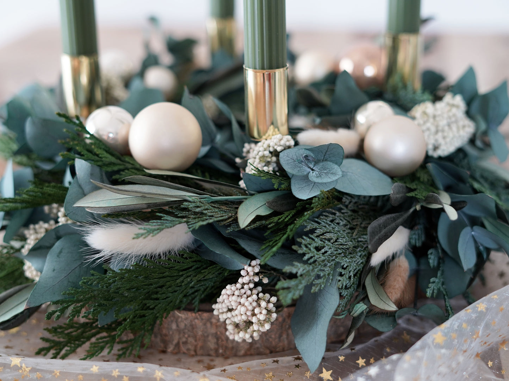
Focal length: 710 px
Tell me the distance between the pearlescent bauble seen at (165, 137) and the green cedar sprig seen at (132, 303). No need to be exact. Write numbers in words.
Nine centimetres

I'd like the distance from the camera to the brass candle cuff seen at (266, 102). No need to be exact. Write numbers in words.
Thirty-nine centimetres

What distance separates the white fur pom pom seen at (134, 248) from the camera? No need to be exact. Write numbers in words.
Thirty-six centimetres

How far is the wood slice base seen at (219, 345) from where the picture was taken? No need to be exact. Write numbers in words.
Thirty-eight centimetres

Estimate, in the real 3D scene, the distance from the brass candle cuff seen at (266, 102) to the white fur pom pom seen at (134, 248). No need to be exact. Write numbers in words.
Eleven centimetres

